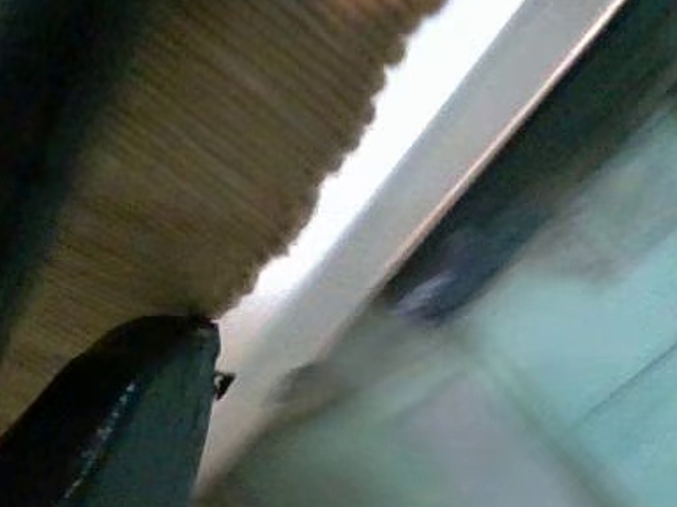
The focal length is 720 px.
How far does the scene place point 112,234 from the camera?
3.59 inches

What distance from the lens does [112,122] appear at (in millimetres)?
84

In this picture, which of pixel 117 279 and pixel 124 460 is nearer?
pixel 124 460

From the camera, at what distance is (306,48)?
83 millimetres

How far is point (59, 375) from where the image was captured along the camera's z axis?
7.8cm

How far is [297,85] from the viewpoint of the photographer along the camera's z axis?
8.5 centimetres

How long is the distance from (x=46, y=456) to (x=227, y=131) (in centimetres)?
4.1

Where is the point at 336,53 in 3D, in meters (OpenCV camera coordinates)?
(0.000, -0.023, 0.084)

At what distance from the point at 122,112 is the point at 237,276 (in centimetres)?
2.8

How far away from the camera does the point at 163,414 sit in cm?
8.1

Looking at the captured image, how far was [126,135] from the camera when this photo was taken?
3.36 inches

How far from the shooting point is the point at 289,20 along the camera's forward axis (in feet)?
0.263

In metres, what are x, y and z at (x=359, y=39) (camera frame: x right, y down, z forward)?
(0.003, -0.025, 0.084)

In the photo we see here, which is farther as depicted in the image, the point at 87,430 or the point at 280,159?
the point at 280,159

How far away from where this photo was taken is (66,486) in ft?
0.209

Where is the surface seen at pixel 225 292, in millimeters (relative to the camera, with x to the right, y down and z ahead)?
(-15, 6, 101)

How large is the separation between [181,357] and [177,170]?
2.2 cm
